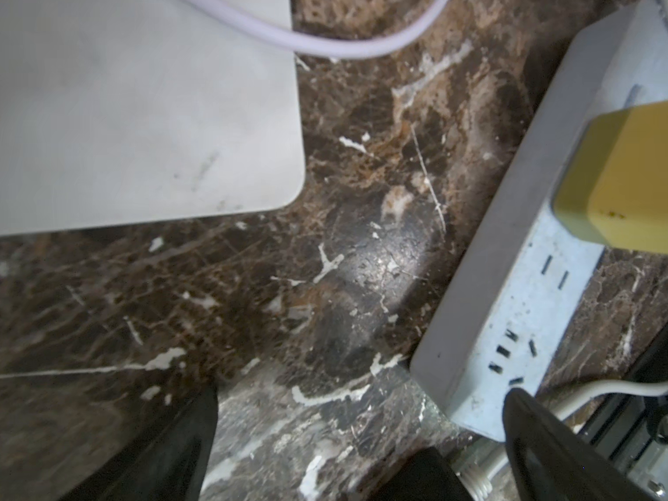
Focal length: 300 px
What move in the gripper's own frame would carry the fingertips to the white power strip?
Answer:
Right: 5.6 cm / up: 1.9 cm / forward: 2.4 cm
